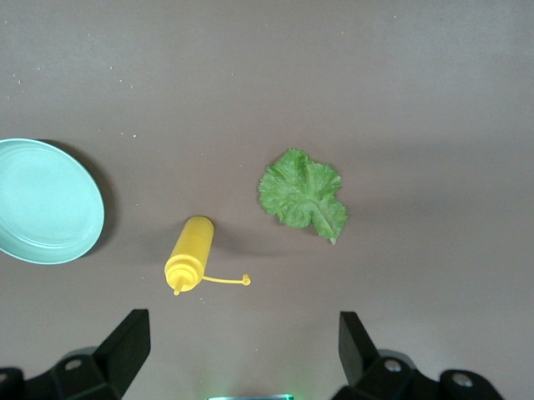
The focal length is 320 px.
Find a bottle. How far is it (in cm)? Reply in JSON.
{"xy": [190, 252], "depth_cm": 39.8}
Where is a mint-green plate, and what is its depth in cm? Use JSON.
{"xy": [46, 202], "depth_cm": 49.8}
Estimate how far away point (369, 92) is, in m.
0.460
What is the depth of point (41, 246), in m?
0.518
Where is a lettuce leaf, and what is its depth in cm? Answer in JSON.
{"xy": [302, 197], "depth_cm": 49.7}
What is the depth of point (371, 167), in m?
0.498
